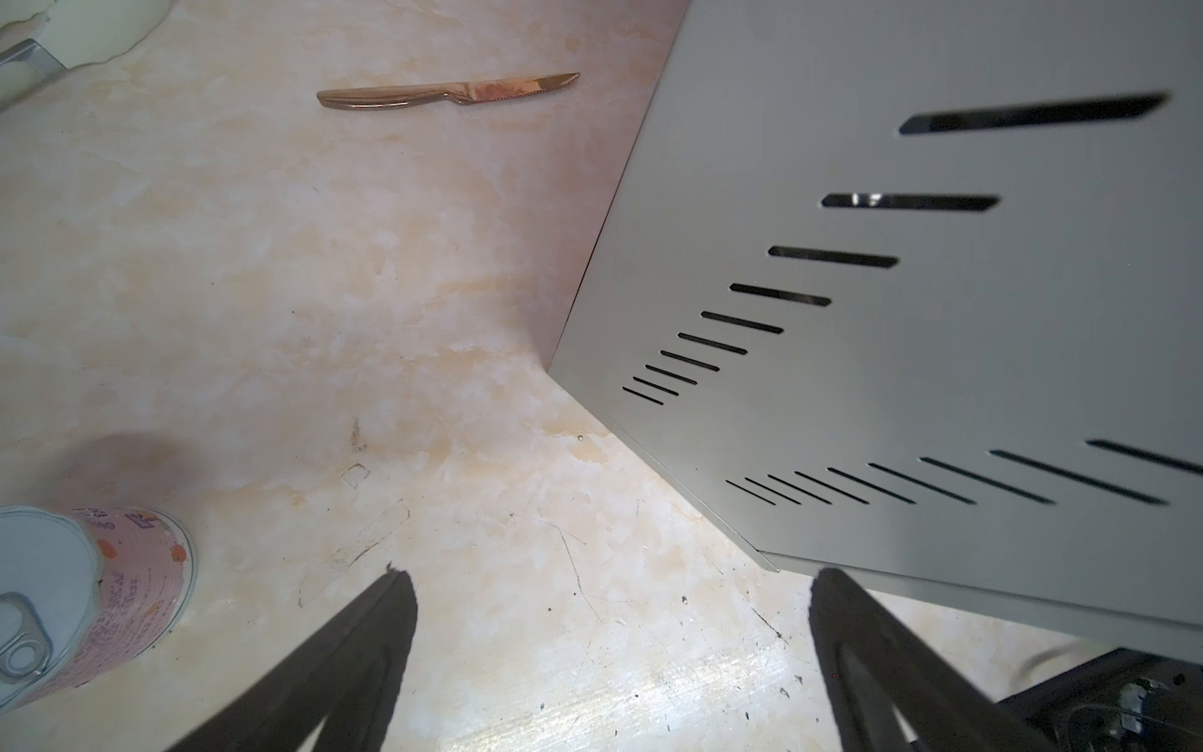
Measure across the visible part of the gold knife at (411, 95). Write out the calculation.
Actual size ≈ 20.2 cm
Opposite edges: (320, 102), (567, 85)
Size in pixels = √((567 - 320)² + (102 - 85)²) = 248 px
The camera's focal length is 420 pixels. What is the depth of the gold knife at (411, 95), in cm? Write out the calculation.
Distance from the camera = focal length · actual size / size in pixels = 420 · 20.2 / 248 = 34.2 cm
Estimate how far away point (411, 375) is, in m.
0.28
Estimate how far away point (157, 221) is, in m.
0.27
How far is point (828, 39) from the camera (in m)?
0.07
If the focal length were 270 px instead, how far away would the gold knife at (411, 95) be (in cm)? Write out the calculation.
Distance from the camera = focal length · actual size / size in pixels = 270 · 20.2 / 248 = 22.0 cm
